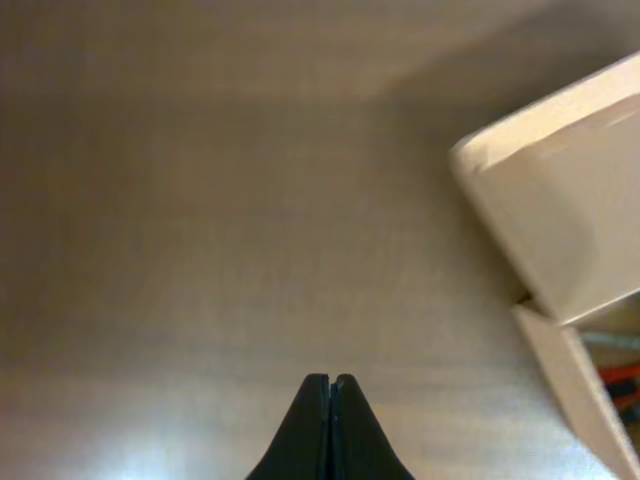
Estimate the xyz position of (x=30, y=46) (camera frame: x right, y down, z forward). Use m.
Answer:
(-0.278, -0.186, 0.424)

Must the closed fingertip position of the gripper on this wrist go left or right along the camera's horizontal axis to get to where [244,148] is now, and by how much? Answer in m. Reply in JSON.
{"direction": "left", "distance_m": 0.071}

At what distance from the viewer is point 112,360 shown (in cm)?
41.4

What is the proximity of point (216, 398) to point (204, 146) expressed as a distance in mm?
232

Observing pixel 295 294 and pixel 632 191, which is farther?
pixel 295 294

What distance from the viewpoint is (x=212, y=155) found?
15.82 inches

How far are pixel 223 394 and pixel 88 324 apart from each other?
0.145 meters

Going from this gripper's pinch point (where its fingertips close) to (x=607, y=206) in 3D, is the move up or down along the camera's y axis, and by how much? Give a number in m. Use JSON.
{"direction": "up", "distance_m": 0.057}

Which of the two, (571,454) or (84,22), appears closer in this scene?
(571,454)

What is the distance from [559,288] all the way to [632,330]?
0.151m

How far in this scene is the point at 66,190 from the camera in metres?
0.420

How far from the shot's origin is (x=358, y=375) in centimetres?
38.6

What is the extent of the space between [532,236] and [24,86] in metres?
0.473

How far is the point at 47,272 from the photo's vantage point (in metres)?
0.422

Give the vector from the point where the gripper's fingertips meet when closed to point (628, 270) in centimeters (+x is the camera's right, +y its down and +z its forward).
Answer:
(19.3, -1.5, 17.0)

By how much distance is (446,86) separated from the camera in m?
0.376

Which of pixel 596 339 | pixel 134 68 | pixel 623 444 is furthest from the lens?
pixel 134 68

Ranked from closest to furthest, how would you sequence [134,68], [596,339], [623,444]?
[623,444], [596,339], [134,68]

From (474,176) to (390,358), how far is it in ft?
0.566

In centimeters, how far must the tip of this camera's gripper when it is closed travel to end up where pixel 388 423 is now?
32.2

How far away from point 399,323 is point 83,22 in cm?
40.9

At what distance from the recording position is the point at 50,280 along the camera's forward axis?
0.422 metres

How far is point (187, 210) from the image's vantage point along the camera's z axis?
1.327 ft

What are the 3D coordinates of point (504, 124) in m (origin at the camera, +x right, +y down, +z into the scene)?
(0.130, -0.081, 0.298)

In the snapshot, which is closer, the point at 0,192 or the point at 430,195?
the point at 430,195

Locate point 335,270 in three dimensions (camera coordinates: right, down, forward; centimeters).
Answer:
(1.4, 2.7, 38.8)

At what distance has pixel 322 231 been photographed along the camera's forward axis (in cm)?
38.9
